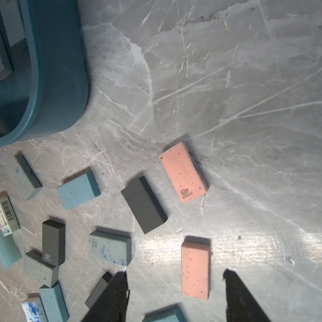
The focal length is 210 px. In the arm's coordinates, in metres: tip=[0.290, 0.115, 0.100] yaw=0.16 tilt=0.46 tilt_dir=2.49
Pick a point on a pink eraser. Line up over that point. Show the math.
Pink eraser: pixel (195, 266)
Going straight down, the gripper lands at: (210, 215)
Offset right in the picture ≈ -0.010 m
Offset up in the picture ≈ -0.043 m
Picture right, in the arm's axes = (cos(yaw), sin(yaw)) = (cos(0.16), sin(0.16)) = (0.987, 0.159)
Picture up, in the arm's axes = (-sin(yaw), cos(yaw)) = (-0.159, 0.987)
Move = offset right × picture right + offset up × picture up = -0.010 × (0.987, 0.159) + (-0.043) × (-0.159, 0.987) = (-0.003, -0.044) m
Target = tip + move = (0.290, 0.115) + (-0.003, -0.044) = (0.287, 0.071) m
Length of the move = √((-0.003)² + (-0.044)²) = 0.044 m
Already lined up (within 0.02 m)? 0.044 ≥ 0.02, so no
